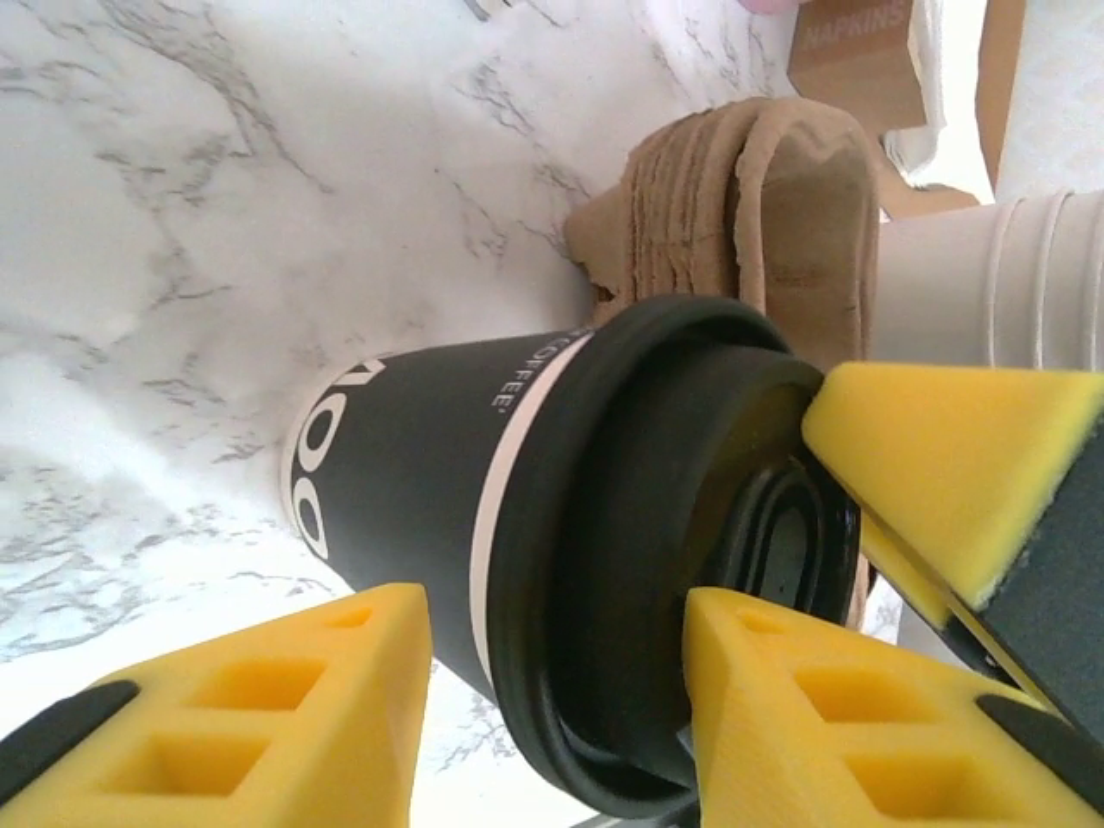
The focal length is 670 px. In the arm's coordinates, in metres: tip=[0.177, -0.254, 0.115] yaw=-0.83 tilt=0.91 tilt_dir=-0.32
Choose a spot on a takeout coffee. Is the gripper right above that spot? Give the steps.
Takeout coffee: pixel (447, 502)
Going straight down, the gripper lands at: (556, 622)
Gap right in the image ≈ -0.003 m
Gap up in the image ≈ 0.013 m
Image right, in the arm's axes = (cos(yaw), sin(yaw)) = (cos(-0.83), sin(-0.83)) = (0.675, -0.738)
Image up, in the arm's axes = (-sin(yaw), cos(yaw)) = (0.738, 0.675)
Move = gap right · image right + gap up · image up = -0.003 · (0.675, -0.738) + 0.013 · (0.738, 0.675) = (0.008, 0.011) m
Target = tip + move = (0.177, -0.254) + (0.008, 0.011) = (0.185, -0.243) m
Length of the move = √(0.008² + 0.011²) = 0.014 m
Lined up (within 0.02 m)? 0.014 < 0.02, so yes
